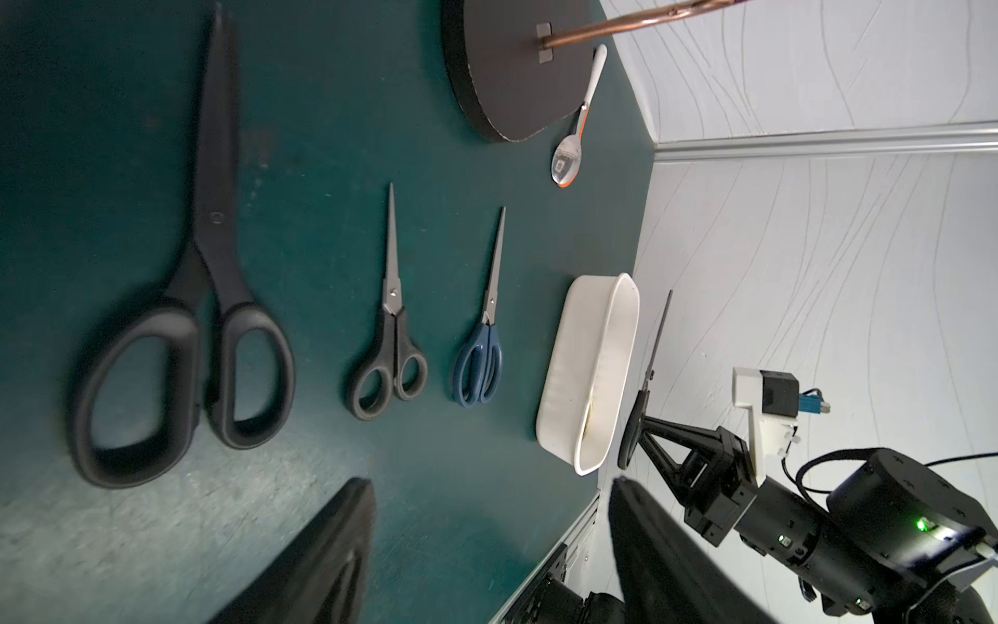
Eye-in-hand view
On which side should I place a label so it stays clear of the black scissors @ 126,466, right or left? right
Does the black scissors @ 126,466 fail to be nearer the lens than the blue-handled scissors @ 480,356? no
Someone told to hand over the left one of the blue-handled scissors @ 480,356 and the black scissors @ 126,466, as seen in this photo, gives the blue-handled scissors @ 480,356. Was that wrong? yes
